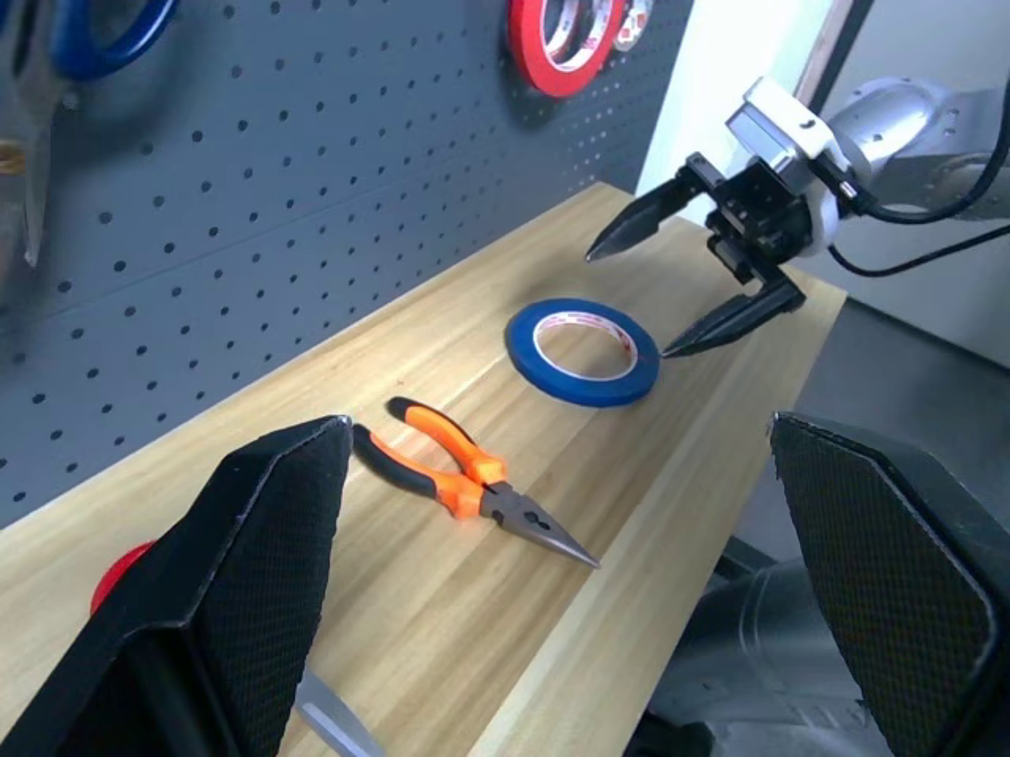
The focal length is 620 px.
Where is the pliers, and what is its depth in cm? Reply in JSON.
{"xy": [482, 489], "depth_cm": 35.0}
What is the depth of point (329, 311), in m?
0.42
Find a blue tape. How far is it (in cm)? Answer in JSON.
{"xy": [594, 393], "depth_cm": 42.8}
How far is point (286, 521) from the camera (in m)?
0.08
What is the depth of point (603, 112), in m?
0.61
